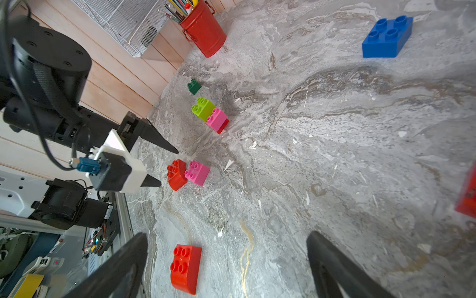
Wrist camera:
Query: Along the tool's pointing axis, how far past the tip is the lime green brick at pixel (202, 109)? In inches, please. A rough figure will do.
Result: Still 9 in.
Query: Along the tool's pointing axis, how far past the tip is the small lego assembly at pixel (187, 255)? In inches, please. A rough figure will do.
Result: Still 3 in.
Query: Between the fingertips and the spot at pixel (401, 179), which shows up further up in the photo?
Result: In the photo, the spot at pixel (401, 179) appears further up.
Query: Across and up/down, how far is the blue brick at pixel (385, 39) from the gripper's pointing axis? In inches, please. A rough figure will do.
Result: The sideways and vertical offset from the gripper's axis to the blue brick at pixel (385, 39) is 7 in to the right and 4 in up.
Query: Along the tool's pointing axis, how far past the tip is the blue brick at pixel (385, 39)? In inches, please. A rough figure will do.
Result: Still 6 in.
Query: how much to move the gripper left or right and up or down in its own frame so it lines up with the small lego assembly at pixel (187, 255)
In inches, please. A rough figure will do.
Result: To center the small lego assembly at pixel (187, 255) on the tool axis, the gripper moves 2 in to the left and 5 in down.
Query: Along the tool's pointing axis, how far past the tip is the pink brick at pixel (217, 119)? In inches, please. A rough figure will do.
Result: Still 9 in.
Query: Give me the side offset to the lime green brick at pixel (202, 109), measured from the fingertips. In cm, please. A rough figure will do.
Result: Roughly 5 cm to the left for the lime green brick at pixel (202, 109).
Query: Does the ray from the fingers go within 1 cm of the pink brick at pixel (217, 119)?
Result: No.
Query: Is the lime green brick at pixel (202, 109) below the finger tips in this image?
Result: No.
